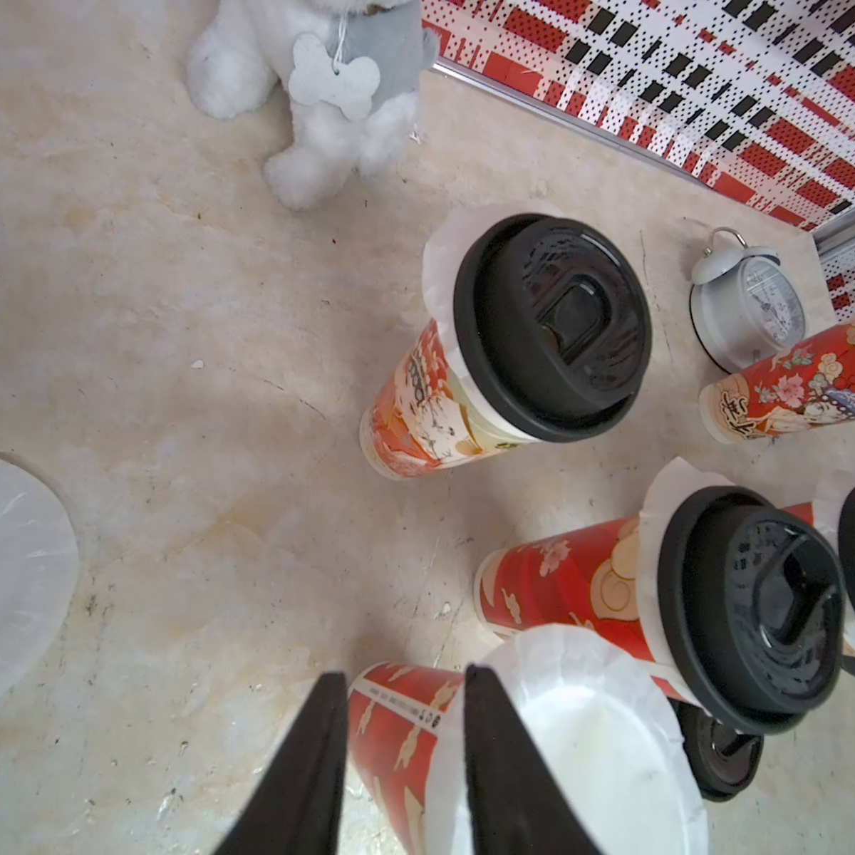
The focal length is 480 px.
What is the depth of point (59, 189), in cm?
29.9
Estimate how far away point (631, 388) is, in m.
0.182
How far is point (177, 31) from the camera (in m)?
0.364
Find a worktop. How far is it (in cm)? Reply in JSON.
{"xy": [83, 296], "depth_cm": 28.9}
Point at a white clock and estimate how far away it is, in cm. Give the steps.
Location: (749, 303)
Edges: (691, 315), (785, 275)
Size in pixels = sqrt((785 - 691)^2 + (315 - 275)^2) = 102 px
Actual size ≈ 11.3 cm
Distance = focal length * actual size / size in pixels = 480 * 11.3 / 102 = 53.2 cm
